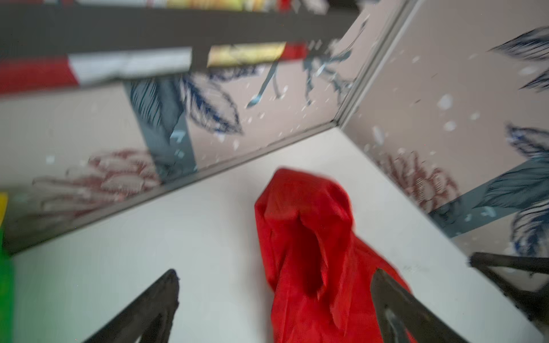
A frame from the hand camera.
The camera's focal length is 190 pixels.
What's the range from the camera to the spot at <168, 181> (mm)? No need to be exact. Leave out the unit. 477
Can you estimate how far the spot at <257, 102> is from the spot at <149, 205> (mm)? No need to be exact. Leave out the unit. 329
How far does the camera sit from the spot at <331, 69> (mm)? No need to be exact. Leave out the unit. 556
